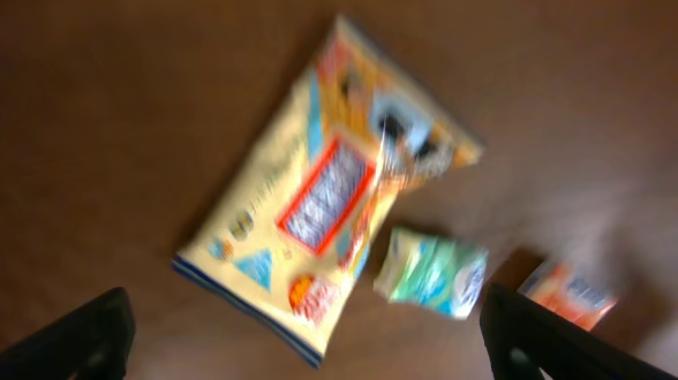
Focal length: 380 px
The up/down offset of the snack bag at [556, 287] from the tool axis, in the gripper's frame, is 15.3 cm down.
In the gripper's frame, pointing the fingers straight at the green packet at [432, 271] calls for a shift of 9.5 cm to the right and 12.1 cm down.
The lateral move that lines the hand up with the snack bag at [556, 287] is 20.9 cm to the right.
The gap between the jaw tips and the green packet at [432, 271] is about 21.7 cm.
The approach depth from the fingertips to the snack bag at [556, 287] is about 17.0 cm.
